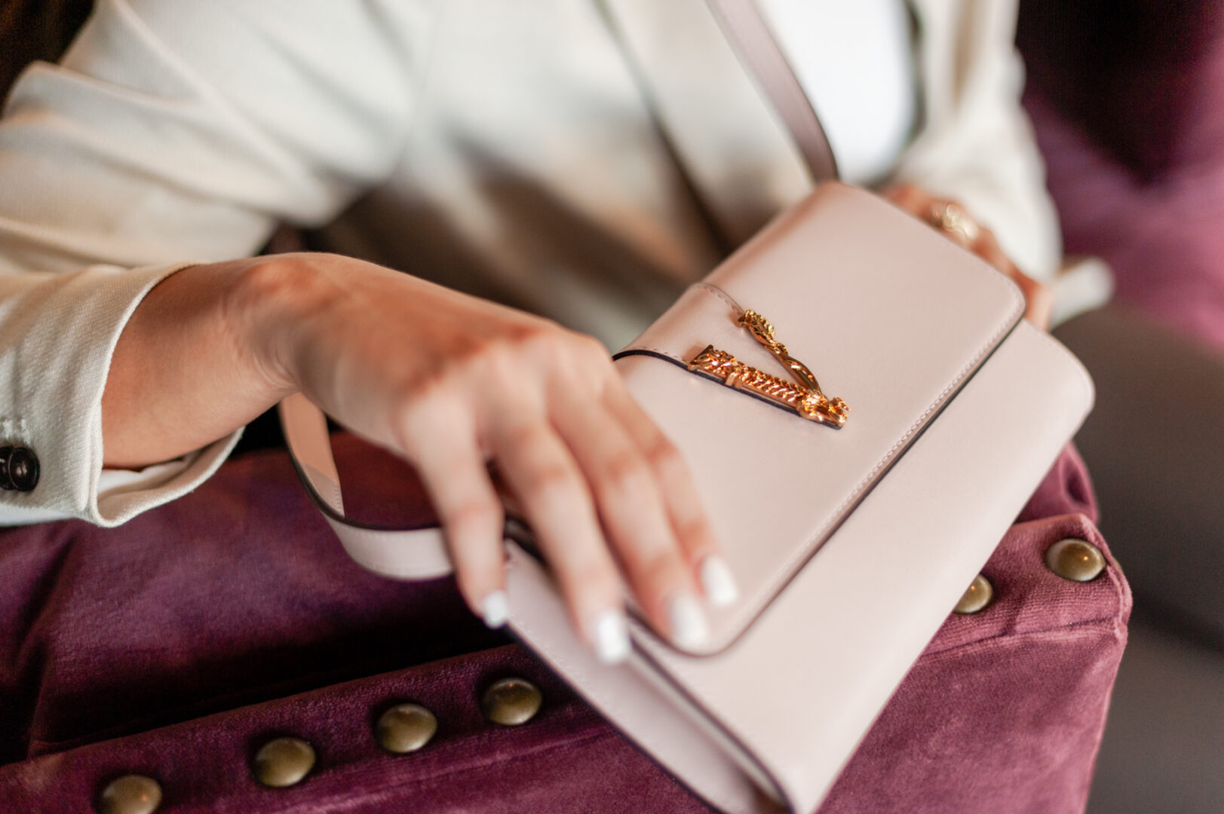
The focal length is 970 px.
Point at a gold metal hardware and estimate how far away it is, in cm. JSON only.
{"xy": [768, 382], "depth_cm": 27.9}
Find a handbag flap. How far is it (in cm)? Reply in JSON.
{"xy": [852, 345], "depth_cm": 30.9}
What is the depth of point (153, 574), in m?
0.291
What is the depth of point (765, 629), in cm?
24.2
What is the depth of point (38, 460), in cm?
28.3
